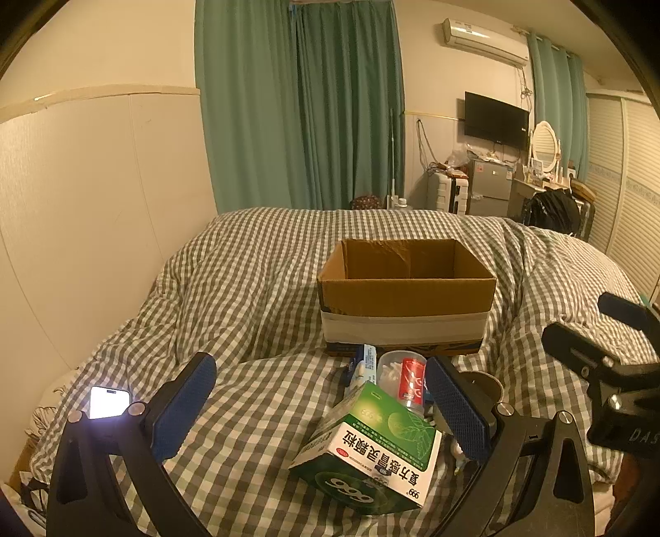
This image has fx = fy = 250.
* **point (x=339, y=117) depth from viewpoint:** 7 ft
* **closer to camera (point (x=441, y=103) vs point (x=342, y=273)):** Point (x=342, y=273)
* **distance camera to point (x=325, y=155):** 7 ft
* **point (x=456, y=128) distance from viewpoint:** 6 ft
